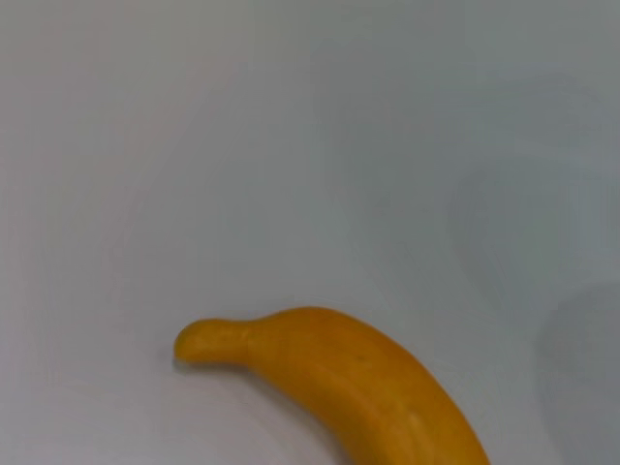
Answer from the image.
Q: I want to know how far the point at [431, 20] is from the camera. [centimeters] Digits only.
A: 35.2
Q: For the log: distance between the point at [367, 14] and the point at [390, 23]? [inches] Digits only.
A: 0.6
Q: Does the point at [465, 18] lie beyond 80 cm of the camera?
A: No
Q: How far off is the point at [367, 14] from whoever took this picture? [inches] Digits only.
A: 13.5
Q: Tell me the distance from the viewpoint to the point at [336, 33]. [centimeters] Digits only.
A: 33.3
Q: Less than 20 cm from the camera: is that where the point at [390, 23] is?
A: No
